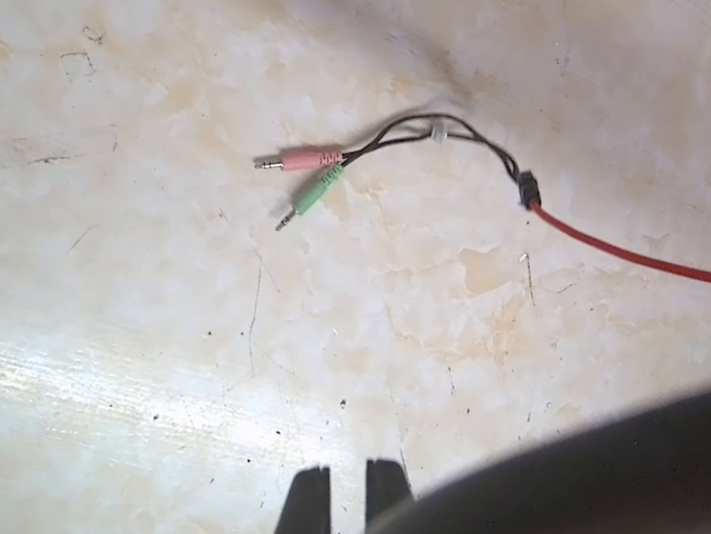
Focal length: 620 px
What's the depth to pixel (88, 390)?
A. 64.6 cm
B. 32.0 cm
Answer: B
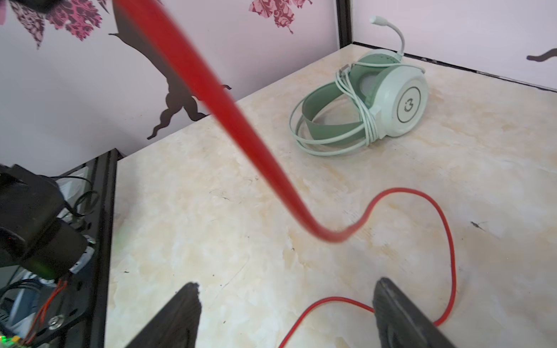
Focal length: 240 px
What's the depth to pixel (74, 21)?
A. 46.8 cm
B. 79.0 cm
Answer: A
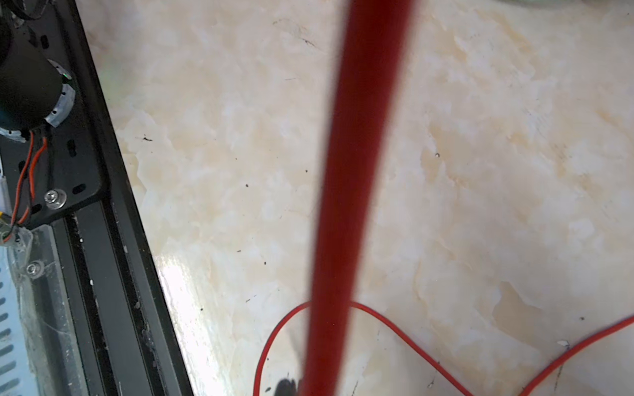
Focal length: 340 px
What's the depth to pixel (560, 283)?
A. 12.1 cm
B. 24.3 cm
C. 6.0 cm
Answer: B
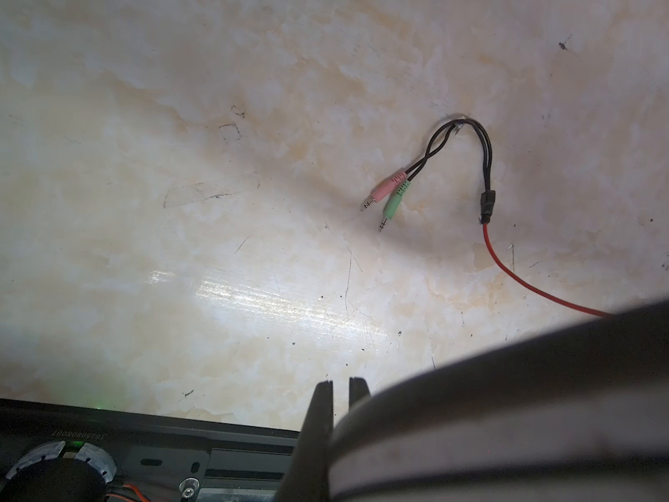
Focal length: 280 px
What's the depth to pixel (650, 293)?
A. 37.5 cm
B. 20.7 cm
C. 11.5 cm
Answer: A
